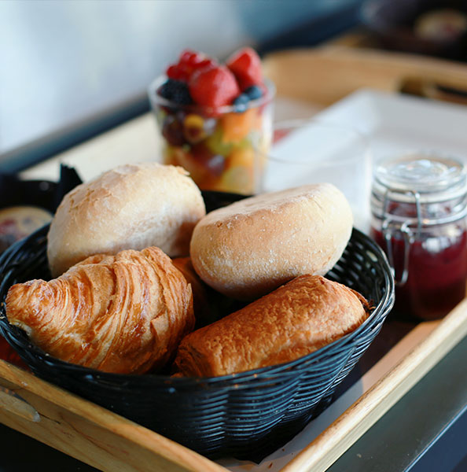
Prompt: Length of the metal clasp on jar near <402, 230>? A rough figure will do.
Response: 2 inches

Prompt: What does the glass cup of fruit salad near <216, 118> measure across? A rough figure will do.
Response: 3 inches

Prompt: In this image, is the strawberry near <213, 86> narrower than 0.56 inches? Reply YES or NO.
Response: NO

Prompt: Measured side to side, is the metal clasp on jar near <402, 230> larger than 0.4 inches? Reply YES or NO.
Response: YES

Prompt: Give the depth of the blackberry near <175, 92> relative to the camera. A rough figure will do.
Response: 26 inches

